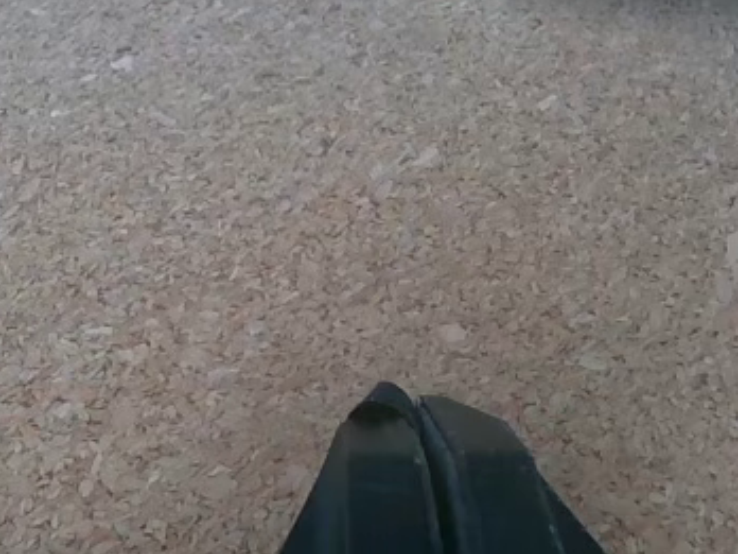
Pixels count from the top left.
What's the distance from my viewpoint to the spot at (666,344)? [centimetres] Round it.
It's about 12 cm away.
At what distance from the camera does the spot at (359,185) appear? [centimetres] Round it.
The depth is 14 cm.
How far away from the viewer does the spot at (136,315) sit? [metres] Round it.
About 0.12 m from the camera.
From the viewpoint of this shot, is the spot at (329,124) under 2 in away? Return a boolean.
false
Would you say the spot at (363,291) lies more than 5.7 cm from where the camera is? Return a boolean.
true
